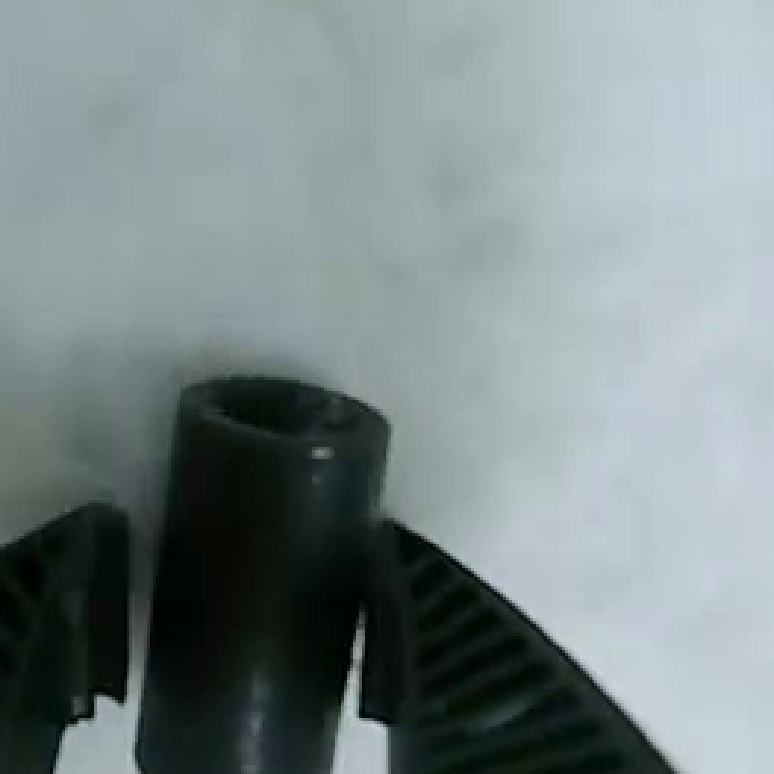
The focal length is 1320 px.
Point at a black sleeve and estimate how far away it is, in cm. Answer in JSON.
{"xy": [257, 595], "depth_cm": 11.3}
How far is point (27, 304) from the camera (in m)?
0.114
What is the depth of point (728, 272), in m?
0.114
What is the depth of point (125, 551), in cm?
12.0
